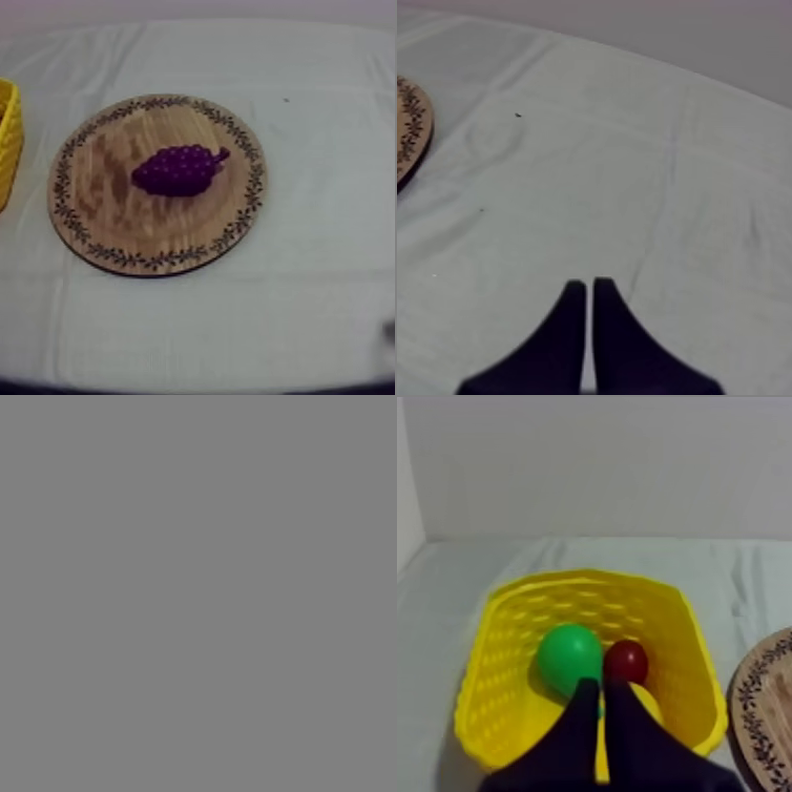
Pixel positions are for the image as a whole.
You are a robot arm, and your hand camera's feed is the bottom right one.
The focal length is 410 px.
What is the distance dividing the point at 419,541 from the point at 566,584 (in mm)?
402

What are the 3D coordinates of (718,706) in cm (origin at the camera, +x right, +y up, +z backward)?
(8.2, -7.4, -25.5)

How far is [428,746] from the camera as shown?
13.57 inches

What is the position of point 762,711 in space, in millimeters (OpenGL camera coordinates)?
(161, -112, -356)

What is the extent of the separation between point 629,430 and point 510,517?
0.248 m

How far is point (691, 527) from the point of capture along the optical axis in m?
0.650

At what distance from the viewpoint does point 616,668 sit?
38.6cm

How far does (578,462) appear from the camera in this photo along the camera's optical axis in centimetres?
61.2

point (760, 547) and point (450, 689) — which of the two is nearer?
point (450, 689)

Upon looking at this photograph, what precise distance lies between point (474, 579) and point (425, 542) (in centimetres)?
19.2

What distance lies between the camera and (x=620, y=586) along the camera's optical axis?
39.9 centimetres

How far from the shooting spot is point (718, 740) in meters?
0.238

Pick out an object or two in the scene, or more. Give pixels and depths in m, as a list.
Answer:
- small red fruit [624,661]: 0.387 m

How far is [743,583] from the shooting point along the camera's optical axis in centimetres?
54.0

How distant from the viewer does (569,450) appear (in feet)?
1.976

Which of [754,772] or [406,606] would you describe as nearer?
[754,772]

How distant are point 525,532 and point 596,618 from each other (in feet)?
1.060

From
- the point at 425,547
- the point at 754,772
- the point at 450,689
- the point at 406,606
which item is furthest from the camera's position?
the point at 425,547
